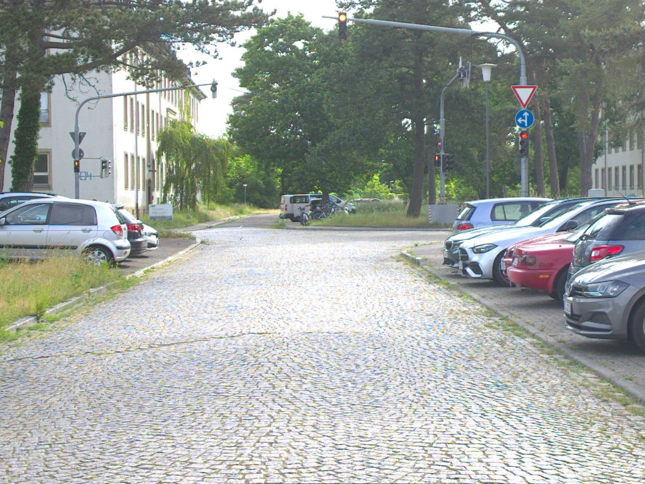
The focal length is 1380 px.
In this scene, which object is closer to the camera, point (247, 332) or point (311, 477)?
point (311, 477)

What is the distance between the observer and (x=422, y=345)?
14236 mm

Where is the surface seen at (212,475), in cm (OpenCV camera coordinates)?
(-60, 126, 751)

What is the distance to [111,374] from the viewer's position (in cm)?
1205

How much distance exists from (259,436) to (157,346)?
18.7 ft

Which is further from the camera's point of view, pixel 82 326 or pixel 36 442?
pixel 82 326

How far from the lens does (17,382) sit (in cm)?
1173

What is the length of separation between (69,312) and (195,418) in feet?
33.5

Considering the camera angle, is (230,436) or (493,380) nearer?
(230,436)

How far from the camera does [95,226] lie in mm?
27981

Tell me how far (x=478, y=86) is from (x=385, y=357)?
48048 mm

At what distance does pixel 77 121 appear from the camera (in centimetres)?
7667

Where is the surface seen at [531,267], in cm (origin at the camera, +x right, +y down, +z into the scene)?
(292, 35, 1926)

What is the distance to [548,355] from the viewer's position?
13.9 metres

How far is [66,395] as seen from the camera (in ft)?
35.6

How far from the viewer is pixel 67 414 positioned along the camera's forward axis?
988 cm

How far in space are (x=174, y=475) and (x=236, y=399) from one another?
2721 millimetres

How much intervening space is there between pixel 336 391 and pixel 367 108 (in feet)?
199

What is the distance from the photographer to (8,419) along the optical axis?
970 centimetres

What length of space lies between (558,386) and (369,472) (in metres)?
4.18

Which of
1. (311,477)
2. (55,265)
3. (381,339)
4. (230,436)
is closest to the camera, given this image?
(311,477)

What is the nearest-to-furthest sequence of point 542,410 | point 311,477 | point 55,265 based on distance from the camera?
1. point 311,477
2. point 542,410
3. point 55,265

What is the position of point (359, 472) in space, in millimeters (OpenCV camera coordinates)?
(203, 1267, 7645)
